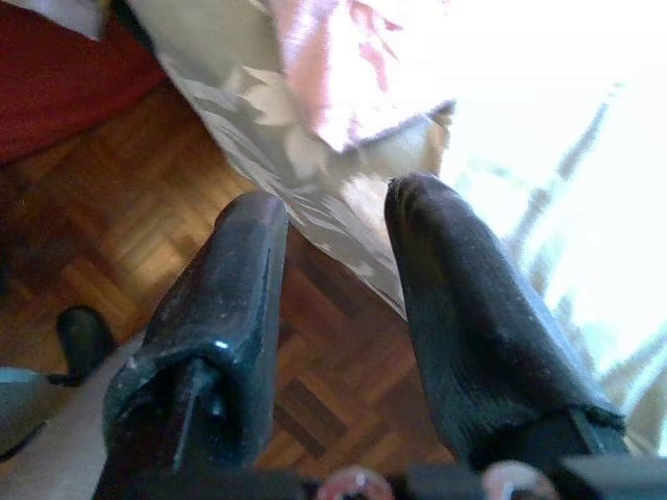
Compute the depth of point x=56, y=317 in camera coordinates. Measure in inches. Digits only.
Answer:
25.8
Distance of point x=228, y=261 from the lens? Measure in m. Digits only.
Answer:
0.065
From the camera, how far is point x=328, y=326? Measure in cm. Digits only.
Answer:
68.8
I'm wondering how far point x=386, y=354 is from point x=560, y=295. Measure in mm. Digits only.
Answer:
457
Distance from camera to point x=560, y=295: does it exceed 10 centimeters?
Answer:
Yep.
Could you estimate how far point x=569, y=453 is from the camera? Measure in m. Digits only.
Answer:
0.061
